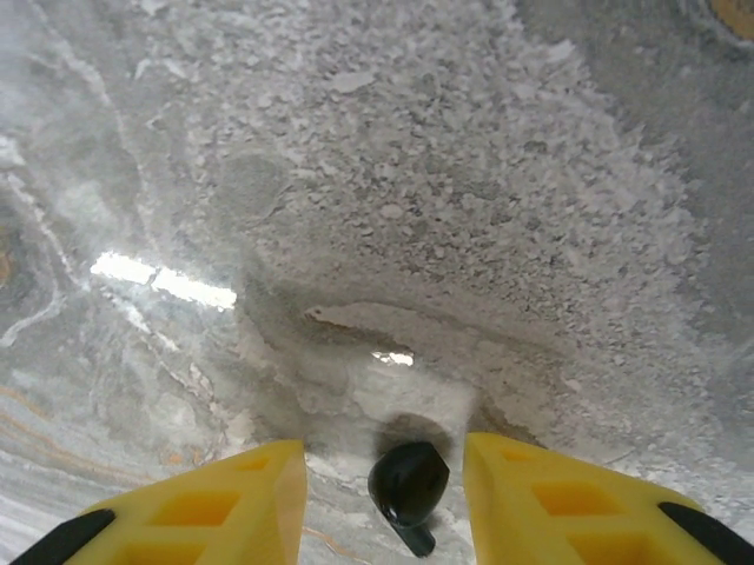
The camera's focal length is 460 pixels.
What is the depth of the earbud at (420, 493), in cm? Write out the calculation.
Actual span ≈ 1.6 cm
Opposite edges: (385, 519), (449, 473)
Apparent span = √((449 − 385)² + (519 − 473)²) = 79 px
Depth = focal length × actual span ÷ apparent span = 460 × 1.6 ÷ 79 = 9.3 cm
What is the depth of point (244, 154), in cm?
7.3
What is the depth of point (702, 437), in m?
0.091
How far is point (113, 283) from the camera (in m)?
0.084
